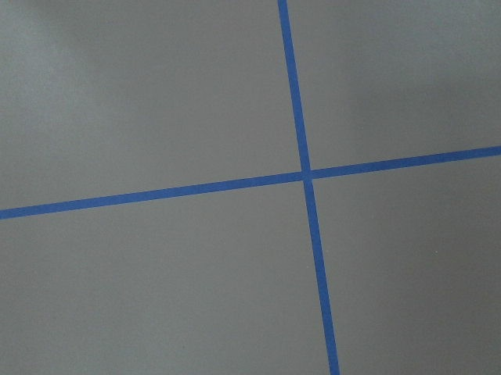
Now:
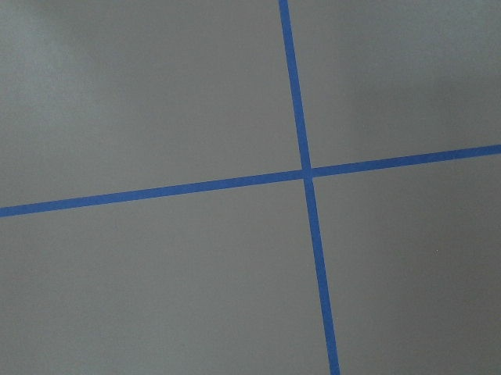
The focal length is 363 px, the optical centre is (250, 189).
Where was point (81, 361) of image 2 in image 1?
[81, 362]
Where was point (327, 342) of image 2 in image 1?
[327, 343]
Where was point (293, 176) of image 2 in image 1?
[293, 178]
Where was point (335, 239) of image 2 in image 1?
[335, 240]
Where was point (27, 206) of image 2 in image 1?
[28, 208]
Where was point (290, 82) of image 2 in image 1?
[290, 84]
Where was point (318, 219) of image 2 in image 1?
[318, 220]
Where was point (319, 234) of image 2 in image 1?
[319, 236]
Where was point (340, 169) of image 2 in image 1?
[340, 170]
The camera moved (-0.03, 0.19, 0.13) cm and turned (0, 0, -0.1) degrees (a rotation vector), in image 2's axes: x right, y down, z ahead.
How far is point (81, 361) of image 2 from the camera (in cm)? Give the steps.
Match in image 1: (81, 362)
Lens distortion: small
Without the rotation = (81, 362) rotated by (0, 0, 0.1) degrees = (81, 362)
Shift in y = 362 - 361 = 1 px, too small to triangulate
Depth: about 38.4 cm
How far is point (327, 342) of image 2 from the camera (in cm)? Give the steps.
Match in image 1: (327, 343)
Lens distortion: small
Without the rotation = (327, 343) rotated by (0, 0, 0.1) degrees = (327, 343)
Shift in y = 343 - 342 = 1 px, too small to triangulate
Depth: about 38.3 cm
